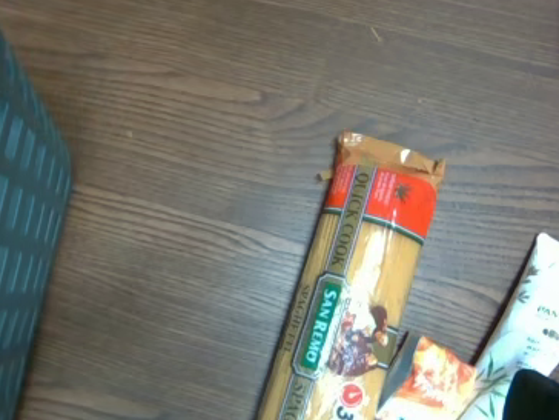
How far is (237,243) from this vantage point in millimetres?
420

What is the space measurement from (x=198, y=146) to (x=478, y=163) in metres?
0.24

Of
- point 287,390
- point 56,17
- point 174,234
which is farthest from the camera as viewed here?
point 56,17

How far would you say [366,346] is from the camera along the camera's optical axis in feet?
1.24

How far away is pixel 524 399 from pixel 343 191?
0.33 m

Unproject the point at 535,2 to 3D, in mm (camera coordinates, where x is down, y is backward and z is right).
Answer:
(-194, -492, 238)

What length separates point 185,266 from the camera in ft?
1.35

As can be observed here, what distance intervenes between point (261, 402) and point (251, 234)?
13.5 centimetres

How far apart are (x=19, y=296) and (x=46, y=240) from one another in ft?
0.18

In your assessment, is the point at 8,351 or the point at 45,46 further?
the point at 45,46

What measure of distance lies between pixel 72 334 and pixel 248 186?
0.19 m

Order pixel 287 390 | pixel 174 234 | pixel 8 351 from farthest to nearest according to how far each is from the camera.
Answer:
pixel 174 234, pixel 287 390, pixel 8 351

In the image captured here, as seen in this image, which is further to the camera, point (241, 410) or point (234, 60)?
point (234, 60)

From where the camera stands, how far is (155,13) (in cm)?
45.4

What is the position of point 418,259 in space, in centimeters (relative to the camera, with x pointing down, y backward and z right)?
(4.2, -43.1, 11.6)

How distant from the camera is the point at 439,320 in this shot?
42.3 cm

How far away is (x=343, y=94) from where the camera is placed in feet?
1.49

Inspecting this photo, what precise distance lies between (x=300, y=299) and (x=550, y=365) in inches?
7.76

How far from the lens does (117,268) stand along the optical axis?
406 millimetres

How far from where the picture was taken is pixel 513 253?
44.1 cm

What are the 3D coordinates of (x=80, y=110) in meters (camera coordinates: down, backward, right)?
(-0.089, -0.429, -0.177)

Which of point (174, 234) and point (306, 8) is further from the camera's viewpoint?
point (306, 8)

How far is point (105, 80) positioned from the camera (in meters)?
0.44
